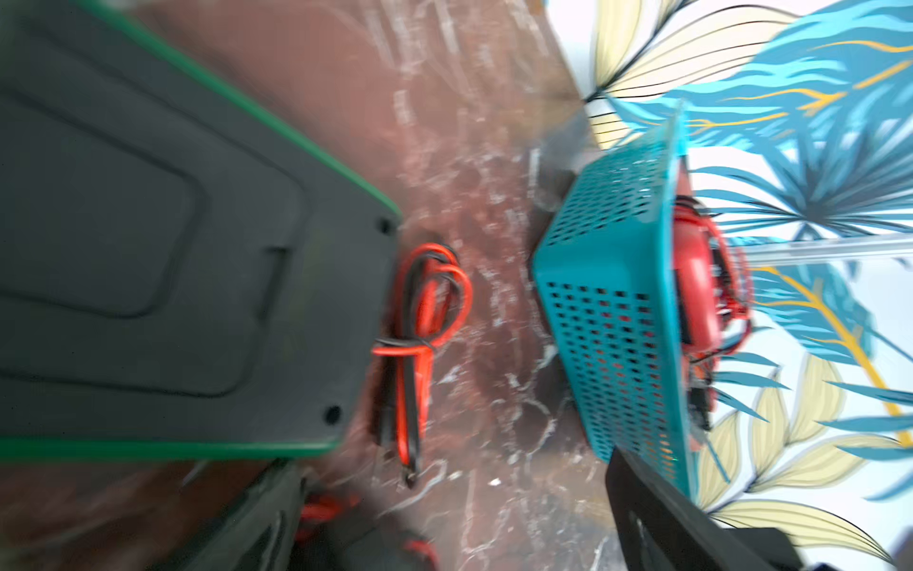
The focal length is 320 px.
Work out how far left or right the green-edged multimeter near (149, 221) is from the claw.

0.062 metres to the left

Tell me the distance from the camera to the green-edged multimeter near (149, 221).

0.064 metres

